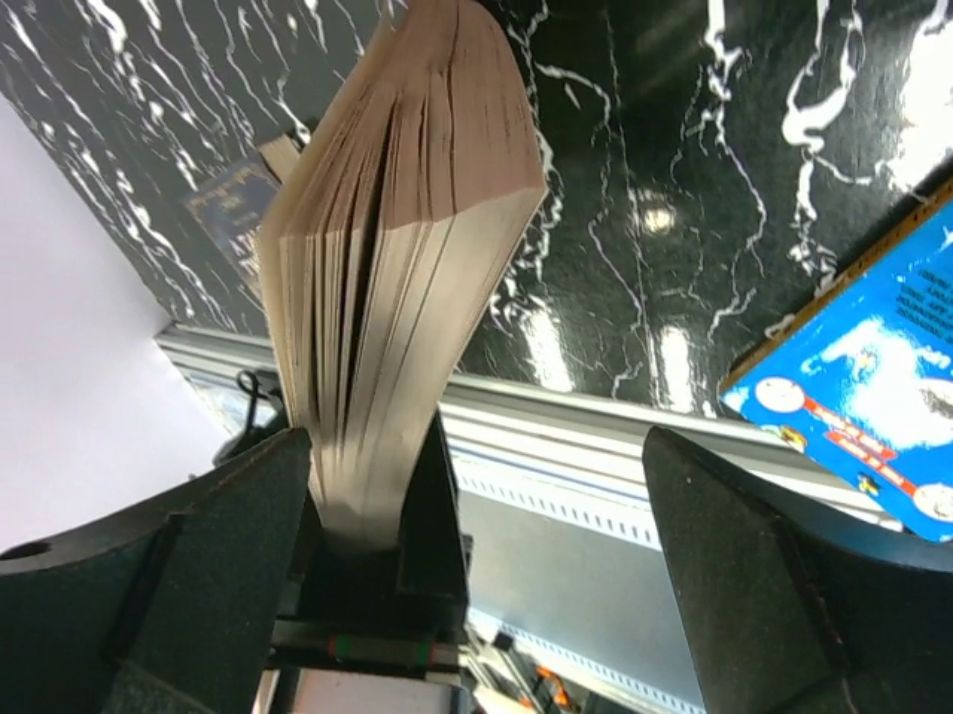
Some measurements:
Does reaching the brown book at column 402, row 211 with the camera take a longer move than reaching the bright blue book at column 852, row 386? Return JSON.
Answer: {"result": "no"}
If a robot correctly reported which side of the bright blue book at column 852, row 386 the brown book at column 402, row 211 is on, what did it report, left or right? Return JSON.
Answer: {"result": "left"}
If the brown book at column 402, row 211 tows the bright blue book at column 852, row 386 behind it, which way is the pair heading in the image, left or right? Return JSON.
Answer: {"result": "left"}
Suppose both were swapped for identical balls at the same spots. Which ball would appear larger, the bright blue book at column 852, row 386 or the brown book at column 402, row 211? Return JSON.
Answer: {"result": "the brown book"}
